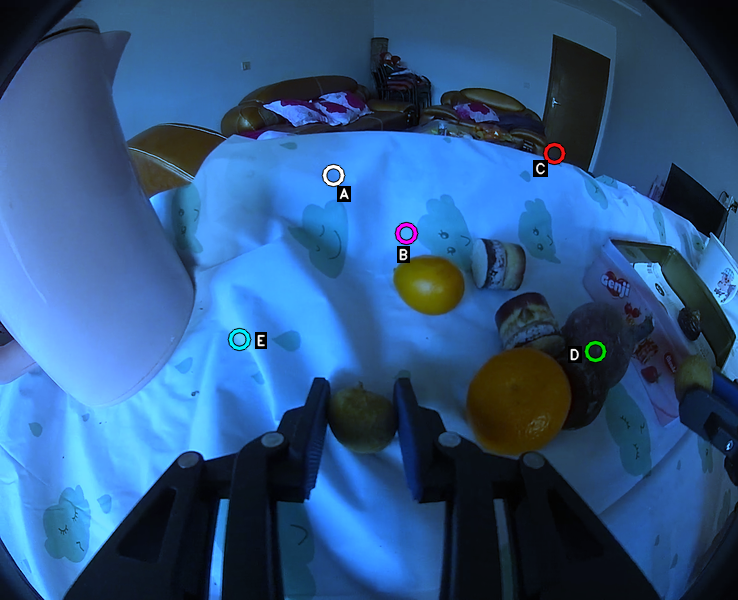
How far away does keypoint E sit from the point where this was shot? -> 5 in
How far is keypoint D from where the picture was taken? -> 4 in
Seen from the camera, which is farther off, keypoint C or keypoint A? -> keypoint C
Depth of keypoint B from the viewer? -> 8 in
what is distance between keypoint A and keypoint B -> 3 in
